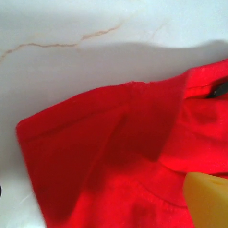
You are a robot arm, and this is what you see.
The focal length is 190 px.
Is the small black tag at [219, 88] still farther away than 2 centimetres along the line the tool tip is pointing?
Yes.
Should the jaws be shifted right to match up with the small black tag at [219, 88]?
Yes.
